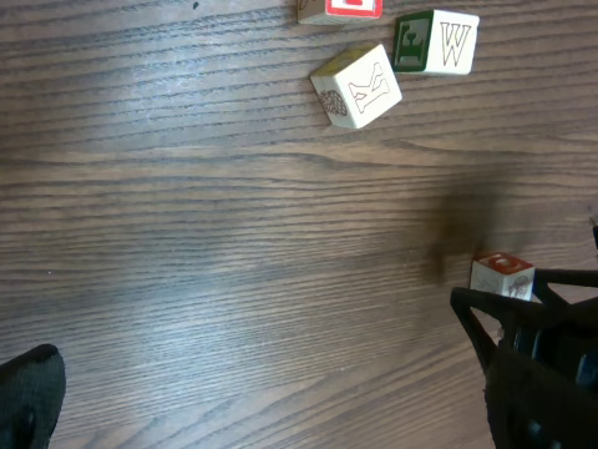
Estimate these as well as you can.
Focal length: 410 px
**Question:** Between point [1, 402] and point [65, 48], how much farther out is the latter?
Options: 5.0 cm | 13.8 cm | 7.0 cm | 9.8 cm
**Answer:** 9.8 cm

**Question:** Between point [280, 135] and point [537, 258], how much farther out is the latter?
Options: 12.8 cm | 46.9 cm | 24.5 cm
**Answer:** 12.8 cm

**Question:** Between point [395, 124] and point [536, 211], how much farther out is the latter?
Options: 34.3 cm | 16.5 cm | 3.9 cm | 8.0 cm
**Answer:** 8.0 cm

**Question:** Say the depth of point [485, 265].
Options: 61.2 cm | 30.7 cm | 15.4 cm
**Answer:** 30.7 cm

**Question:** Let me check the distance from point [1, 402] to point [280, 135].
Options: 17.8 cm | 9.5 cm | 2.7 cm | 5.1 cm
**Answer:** 17.8 cm

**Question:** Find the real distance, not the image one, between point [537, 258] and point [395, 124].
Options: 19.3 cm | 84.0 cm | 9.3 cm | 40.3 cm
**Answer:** 19.3 cm

